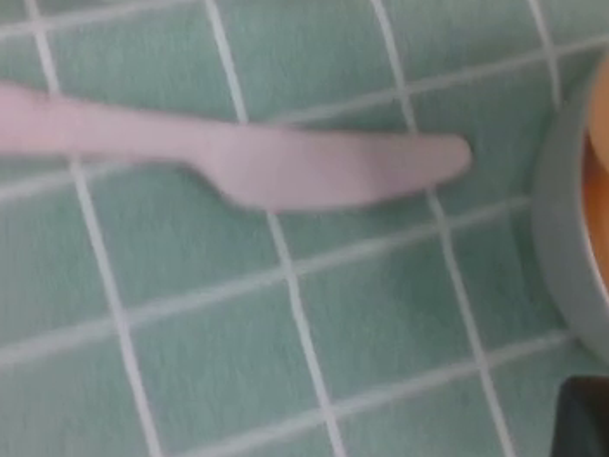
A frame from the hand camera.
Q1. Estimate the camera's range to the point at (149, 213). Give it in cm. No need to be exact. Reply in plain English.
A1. The point at (149, 213) is at a depth of 28 cm.

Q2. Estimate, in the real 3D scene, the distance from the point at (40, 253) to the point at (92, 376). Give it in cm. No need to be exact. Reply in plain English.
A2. The real-world distance between the point at (40, 253) and the point at (92, 376) is approximately 3 cm.

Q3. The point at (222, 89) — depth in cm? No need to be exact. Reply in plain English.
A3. The camera is separated from the point at (222, 89) by 29 cm.

